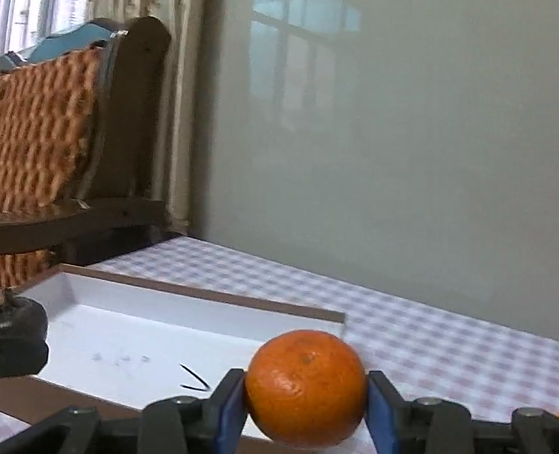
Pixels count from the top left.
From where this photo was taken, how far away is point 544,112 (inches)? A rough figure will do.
20

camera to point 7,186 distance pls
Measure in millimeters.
883

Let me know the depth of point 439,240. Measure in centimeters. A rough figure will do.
63

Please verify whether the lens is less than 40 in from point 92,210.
yes

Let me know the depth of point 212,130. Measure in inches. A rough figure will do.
34

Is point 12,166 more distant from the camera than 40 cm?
yes

